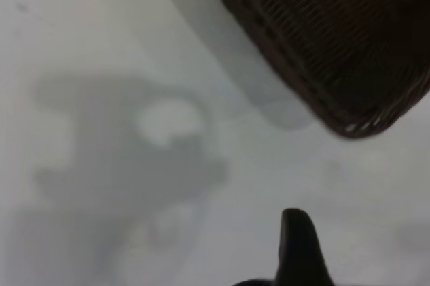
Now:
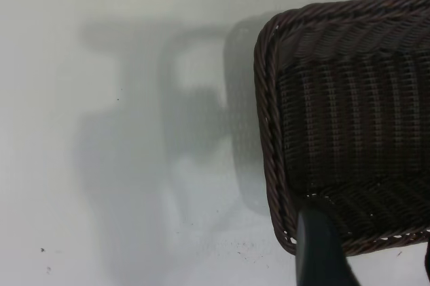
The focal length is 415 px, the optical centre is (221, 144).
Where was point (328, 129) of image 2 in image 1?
[375, 18]
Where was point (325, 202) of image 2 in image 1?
[353, 82]
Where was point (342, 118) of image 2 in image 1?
[392, 13]
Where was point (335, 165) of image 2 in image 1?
[369, 59]
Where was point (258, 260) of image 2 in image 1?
[253, 133]
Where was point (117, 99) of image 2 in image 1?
out of view
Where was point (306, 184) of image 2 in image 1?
[335, 66]
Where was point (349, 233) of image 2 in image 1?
[389, 88]
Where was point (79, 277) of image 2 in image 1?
[49, 57]
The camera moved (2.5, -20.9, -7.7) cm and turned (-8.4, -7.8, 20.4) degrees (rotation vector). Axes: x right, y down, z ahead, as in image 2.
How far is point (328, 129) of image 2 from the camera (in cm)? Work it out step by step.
Same point in image 1: (375, 18)
Lens distortion: small
Corrected for the turn = (375, 18) rotated by (8.4, 7.8, -20.4) degrees = (382, -124)
Parallax in y = -124 - 129 = -253 px
Pixels from centre = -124 - 144 = -268 px
Depth = (focal length · move down - pixels from centre · move ahead) / parallax = (415 · (-20.9) - (-268) · (-7.7)) / (-253) = (-8673.5 - 2063.6) / (-253) = -10737.1 / (-253) = 42.4 cm
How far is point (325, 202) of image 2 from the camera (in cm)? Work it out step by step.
Same point in image 1: (353, 82)
Lens distortion: small
Corrected for the turn = (353, 82) rotated by (8.4, 7.8, -20.4) degrees = (380, -43)
Parallax in y = -43 - 202 = -245 px
Pixels from centre = -43 - 144 = -187 px
Depth = (focal length · move down - pixels from centre · move ahead) / parallax = (415 · (-20.9) - (-187) · (-7.7)) / (-245) = (-8673.5 - 1439.9) / (-245) = -10113.4 / (-245) = 41.3 cm
